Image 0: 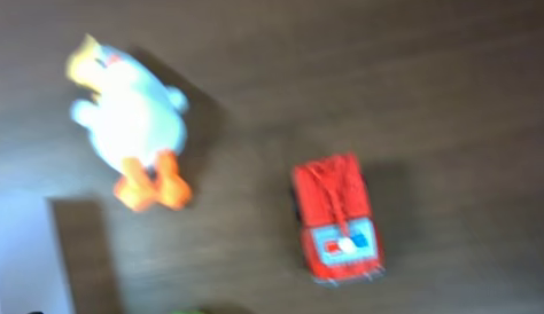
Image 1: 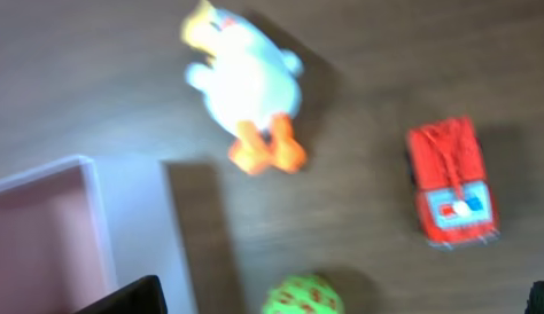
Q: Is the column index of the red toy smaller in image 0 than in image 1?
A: Yes
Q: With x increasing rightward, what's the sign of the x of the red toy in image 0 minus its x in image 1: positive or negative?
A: Negative
